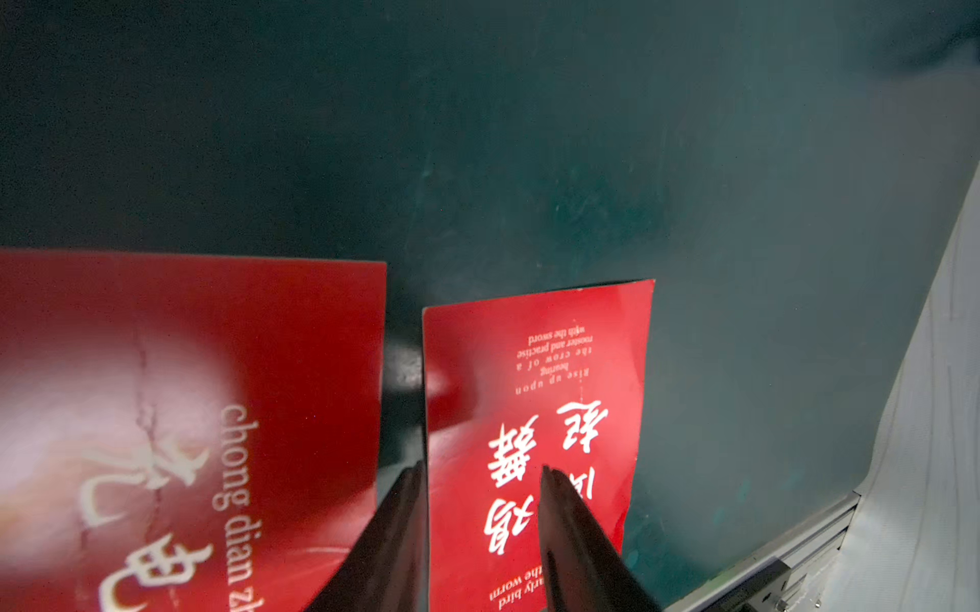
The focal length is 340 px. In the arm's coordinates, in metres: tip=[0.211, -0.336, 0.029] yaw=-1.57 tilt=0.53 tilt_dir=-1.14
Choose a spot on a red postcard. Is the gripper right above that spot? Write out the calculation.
Red postcard: at (536, 364)
Going straight down, the gripper lands at: (457, 448)
Offset right in the picture ~ 0.030 m
Offset up in the picture ~ 0.021 m
Picture right, in the arm's axes = (cos(yaw), sin(yaw)) = (cos(-1.57), sin(-1.57)) = (0.001, -1.000)
Picture up, in the arm's axes = (-sin(yaw), cos(yaw)) = (1.000, 0.001)
Move = offset right * picture right + offset up * picture up = 0.030 * (0.001, -1.000) + 0.021 * (1.000, 0.001) = (0.021, -0.030) m
Goal = tip + move = (0.211, -0.336) + (0.021, -0.030) = (0.232, -0.366) m
Distance to move = sqrt(0.021**2 + (-0.030)**2) = 0.037 m
Lined up (within 0.02 m)? 0.037 >= 0.02, so no
